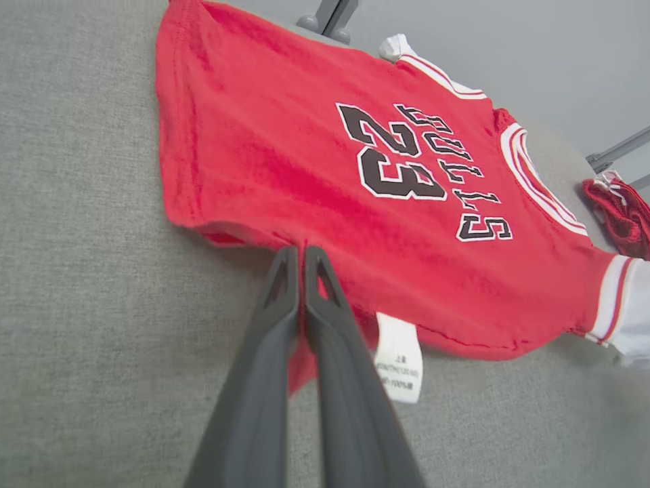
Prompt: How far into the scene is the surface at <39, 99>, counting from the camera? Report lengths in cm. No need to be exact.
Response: It's about 17cm away.

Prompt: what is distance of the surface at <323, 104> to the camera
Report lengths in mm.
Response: The camera is 269mm from the surface at <323, 104>.

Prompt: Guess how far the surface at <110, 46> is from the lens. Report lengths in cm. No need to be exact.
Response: It's roughly 21cm from the lens.

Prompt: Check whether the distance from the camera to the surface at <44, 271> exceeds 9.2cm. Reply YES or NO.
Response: YES

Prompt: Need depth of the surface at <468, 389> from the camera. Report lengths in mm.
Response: I'd estimate 225mm.

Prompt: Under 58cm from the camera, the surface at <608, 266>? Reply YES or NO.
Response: YES

